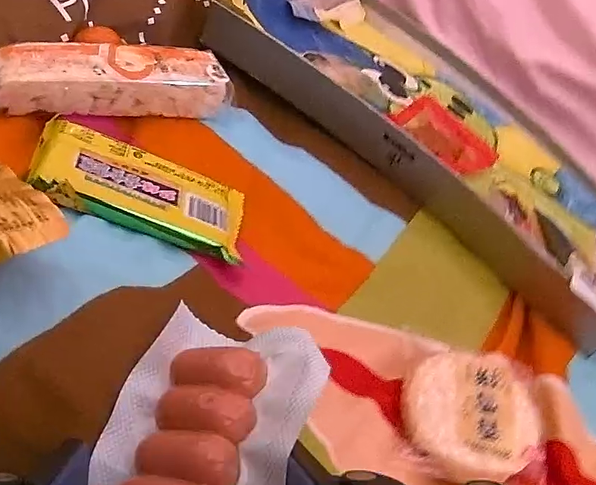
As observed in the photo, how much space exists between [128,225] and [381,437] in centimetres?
14.5

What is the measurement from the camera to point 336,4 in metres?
0.526

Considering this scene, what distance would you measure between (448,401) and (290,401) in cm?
13.0

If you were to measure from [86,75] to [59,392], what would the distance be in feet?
0.557

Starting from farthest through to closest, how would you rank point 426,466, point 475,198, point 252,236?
point 475,198 > point 252,236 > point 426,466

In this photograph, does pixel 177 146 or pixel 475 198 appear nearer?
pixel 177 146

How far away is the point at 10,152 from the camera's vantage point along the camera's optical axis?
230 millimetres

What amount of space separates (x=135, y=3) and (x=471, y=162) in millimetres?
271

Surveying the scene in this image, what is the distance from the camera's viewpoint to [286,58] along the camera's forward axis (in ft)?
1.163

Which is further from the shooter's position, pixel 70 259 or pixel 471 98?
pixel 471 98

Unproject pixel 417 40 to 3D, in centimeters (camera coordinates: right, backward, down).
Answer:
(12.9, -54.8, -20.8)

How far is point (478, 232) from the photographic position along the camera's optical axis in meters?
0.334

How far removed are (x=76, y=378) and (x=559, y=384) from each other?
259 mm

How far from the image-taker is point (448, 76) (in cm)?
54.1

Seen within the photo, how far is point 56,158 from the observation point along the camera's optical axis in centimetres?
23.3

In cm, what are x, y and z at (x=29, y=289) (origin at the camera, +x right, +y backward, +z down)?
(-8.8, -17.0, 1.4)

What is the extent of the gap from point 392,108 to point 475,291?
0.583ft

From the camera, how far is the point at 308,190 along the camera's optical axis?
1.044 feet

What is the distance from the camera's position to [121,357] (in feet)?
0.569

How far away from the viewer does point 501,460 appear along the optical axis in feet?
0.726

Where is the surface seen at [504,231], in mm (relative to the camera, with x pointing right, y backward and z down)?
(124, -321, -9)

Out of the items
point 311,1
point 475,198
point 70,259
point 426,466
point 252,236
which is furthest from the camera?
point 311,1

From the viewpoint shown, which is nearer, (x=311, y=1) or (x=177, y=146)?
(x=177, y=146)
